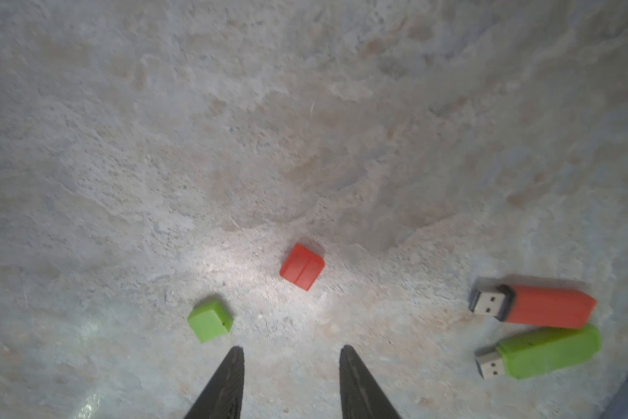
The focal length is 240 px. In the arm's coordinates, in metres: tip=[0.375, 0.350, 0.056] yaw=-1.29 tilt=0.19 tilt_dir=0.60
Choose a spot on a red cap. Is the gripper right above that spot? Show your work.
Red cap: at (301, 266)
Going straight down, the gripper lands at: (297, 301)
Offset right in the picture ≈ 0.003 m
Offset up in the picture ≈ 0.024 m
Picture right, in the arm's axes = (cos(yaw), sin(yaw)) = (cos(-1.29), sin(-1.29)) = (0.277, -0.961)
Picture up, in the arm's axes = (-sin(yaw), cos(yaw)) = (0.961, 0.277)
Move = offset right × picture right + offset up × picture up = 0.003 × (0.277, -0.961) + 0.024 × (0.961, 0.277) = (0.024, 0.004) m
New position = tip + move = (0.375, 0.350) + (0.024, 0.004) = (0.399, 0.354) m
Distance to move = √(0.024² + 0.004²) = 0.024 m
Lined up (within 0.02 m)? 0.024 ≥ 0.02, so no
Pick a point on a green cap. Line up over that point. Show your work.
Green cap: at (209, 322)
Going straight down, the gripper lands at: (297, 301)
Offset right in the picture ≈ -0.046 m
Offset up in the picture ≈ -0.009 m
Picture right, in the arm's axes = (cos(yaw), sin(yaw)) = (cos(-1.29), sin(-1.29)) = (0.277, -0.961)
Picture up, in the arm's axes = (-sin(yaw), cos(yaw)) = (0.961, 0.277)
Move = offset right × picture right + offset up × picture up = -0.046 × (0.277, -0.961) + (-0.009) × (0.961, 0.277) = (-0.021, 0.042) m
New position = tip + move = (0.375, 0.350) + (-0.021, 0.042) = (0.354, 0.392) m
Distance to move = √((-0.021)² + 0.042²) = 0.047 m
Lined up before the move (within 0.02 m)? 0.047 ≥ 0.02, so no
